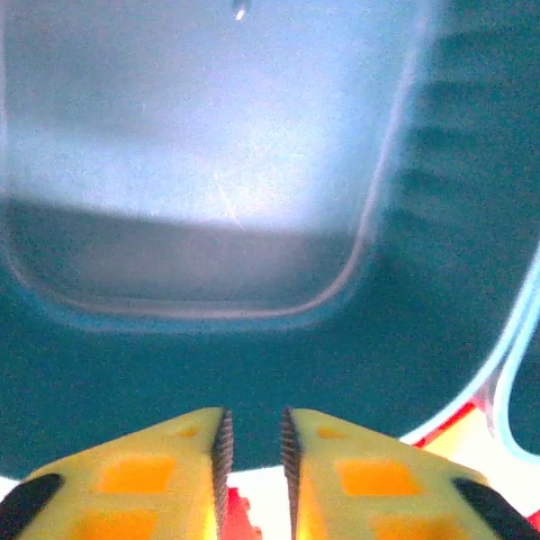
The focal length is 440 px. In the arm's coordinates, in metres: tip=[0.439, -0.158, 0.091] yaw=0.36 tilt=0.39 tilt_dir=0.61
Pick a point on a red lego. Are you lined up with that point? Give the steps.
Red lego: at (234, 512)
Going straight down, the gripper lands at: (180, 293)
Error right in the picture ≈ 0.015 m
Error up in the picture ≈ -0.106 m
Picture right, in the arm's axes = (cos(yaw), sin(yaw)) = (cos(0.36), sin(0.36)) = (0.936, 0.352)
Picture up, in the arm's axes = (-sin(yaw), cos(yaw)) = (-0.352, 0.936)
Move = error right × picture right + error up × picture up = 0.015 × (0.936, 0.352) + (-0.106) × (-0.352, 0.936) = (0.051, -0.094) m
Target = tip + move = (0.439, -0.158) + (0.051, -0.094) = (0.490, -0.252) m
Distance to move = √(0.051² + (-0.094)²) = 0.107 m
Lined up (within 0.02 m)? 0.107 ≥ 0.02, so no
